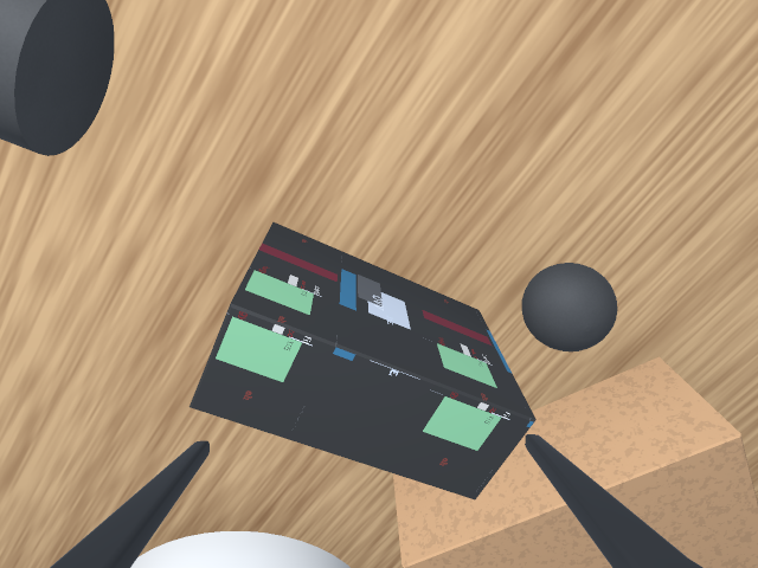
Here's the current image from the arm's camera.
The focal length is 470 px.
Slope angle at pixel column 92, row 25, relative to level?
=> Roughly 90 degrees.
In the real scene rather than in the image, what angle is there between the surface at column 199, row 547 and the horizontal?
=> Roughly 81 degrees.
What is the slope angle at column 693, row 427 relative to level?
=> Roughly 90 degrees.
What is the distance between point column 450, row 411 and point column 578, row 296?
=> Roughly 7.8 cm.
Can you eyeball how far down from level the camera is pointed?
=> Roughly 65 degrees.
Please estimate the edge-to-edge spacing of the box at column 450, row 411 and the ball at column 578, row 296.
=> Roughly 1.6 cm.
